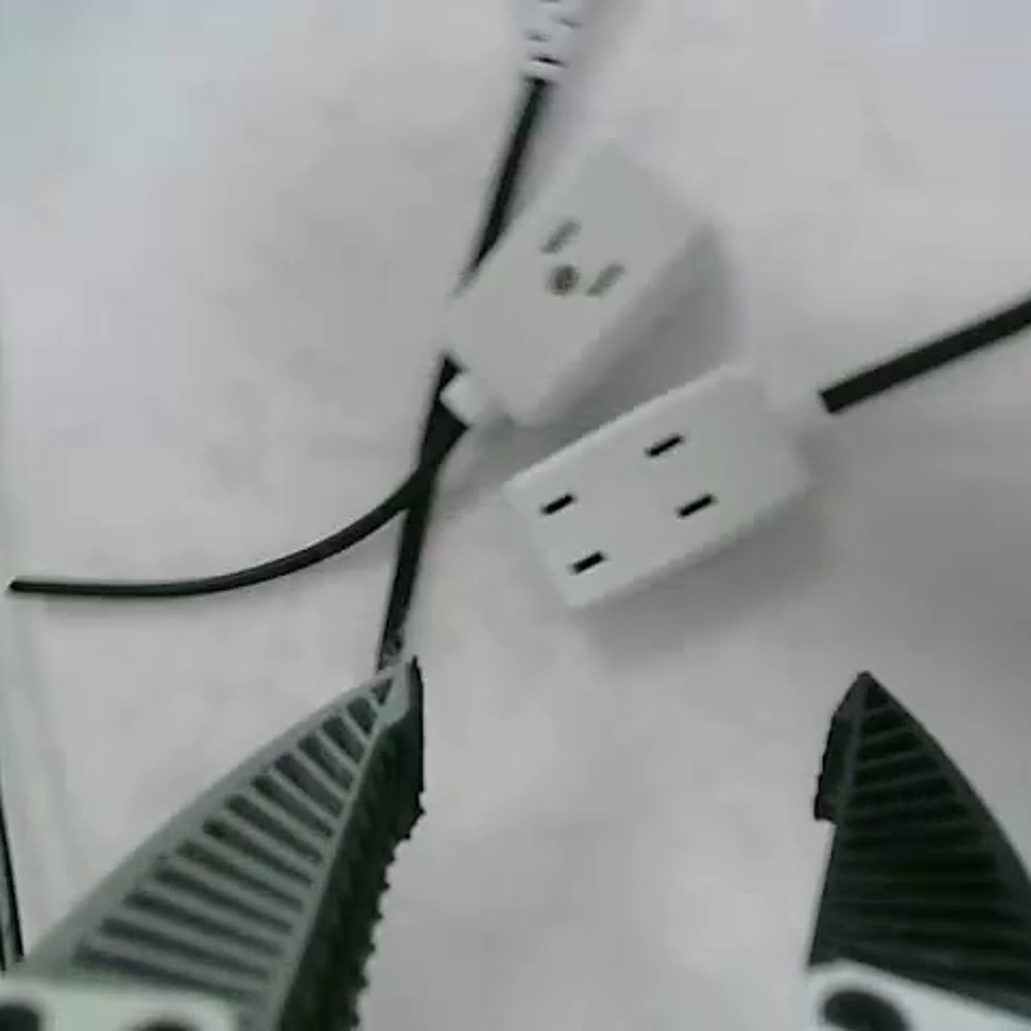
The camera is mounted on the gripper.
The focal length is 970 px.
Operator: What is the distance between the camera and the single socket (centimetres)? No need to be exact. Say it as you would aloud.
Robot: Seventeen centimetres
Operator: What is the distance between the camera and the two-outlet block (centimetres)? No need to be exact. Say it as you would aloud.
Robot: Seventeen centimetres
Operator: Would the two-outlet block make it through a 6 centimetres-wide passage? Write 1 for yes and 0 for no.
Robot: 1
Operator: Report the point-to-point distance between the single socket at x=576, y=280 and the two-outlet block at x=651, y=488. Measure in centimetres. No need to be exact. Say it as you would aloud.
Robot: Four centimetres
